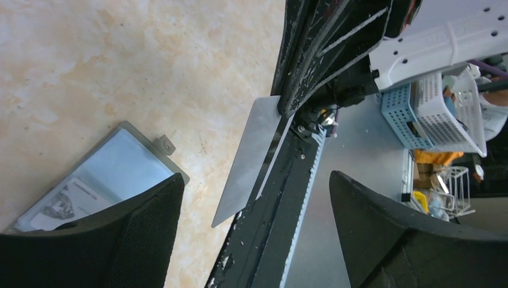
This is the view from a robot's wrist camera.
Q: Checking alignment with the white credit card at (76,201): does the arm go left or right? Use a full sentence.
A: In this image, the white credit card at (76,201) sits on the gripper's left.
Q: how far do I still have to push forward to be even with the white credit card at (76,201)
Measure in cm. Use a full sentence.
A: The axial distance from the jaws to the white credit card at (76,201) is 3cm.
